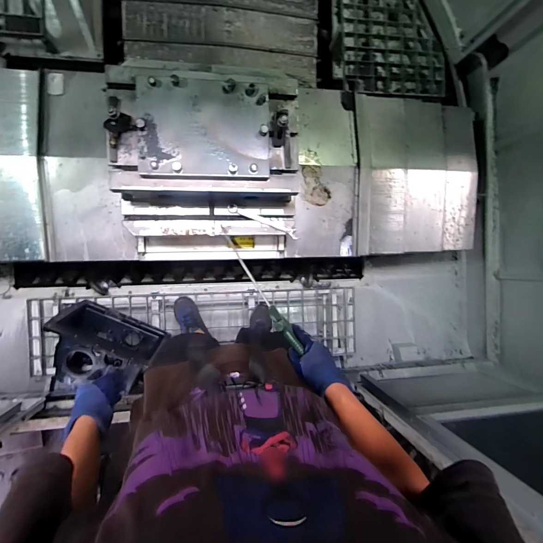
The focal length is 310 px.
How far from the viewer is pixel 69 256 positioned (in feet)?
3.880

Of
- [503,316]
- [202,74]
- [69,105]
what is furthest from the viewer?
[503,316]

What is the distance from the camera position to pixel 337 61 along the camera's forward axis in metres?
1.603

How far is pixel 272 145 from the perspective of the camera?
0.981 meters

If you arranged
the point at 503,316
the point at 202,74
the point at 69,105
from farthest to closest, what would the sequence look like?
the point at 503,316, the point at 69,105, the point at 202,74

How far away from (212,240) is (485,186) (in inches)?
51.84

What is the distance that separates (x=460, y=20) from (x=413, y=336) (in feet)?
4.817

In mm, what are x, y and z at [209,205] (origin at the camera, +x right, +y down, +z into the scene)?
(-221, -236, 1114)

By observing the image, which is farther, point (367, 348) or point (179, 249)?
point (367, 348)

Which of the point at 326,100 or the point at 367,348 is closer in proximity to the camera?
the point at 326,100

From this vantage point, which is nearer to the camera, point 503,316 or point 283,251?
point 283,251

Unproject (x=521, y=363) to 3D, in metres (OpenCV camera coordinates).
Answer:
(1.086, 0.398, 1.357)

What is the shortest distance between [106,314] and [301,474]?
3.927ft

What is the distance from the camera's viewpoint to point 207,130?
0.943m

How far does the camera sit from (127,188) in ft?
3.088

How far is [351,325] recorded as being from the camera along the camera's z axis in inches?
56.44

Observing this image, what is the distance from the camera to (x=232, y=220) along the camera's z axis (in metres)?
1.129

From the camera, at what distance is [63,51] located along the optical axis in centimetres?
143.5

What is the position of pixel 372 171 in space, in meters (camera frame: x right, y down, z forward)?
(0.424, -0.421, 1.315)

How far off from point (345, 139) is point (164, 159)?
0.762 metres

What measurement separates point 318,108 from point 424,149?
1.594 ft

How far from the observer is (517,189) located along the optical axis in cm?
134.4

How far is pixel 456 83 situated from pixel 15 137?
189.2cm
